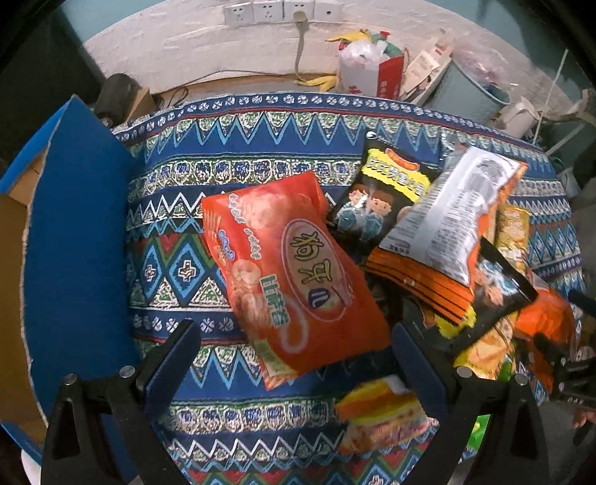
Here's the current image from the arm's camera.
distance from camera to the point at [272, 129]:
20.4 centimetres
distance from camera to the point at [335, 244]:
17.0 centimetres
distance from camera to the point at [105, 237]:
15.0 centimetres
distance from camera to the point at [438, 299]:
12.8 centimetres
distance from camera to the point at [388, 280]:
17.2 centimetres
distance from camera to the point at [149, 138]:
20.7 centimetres
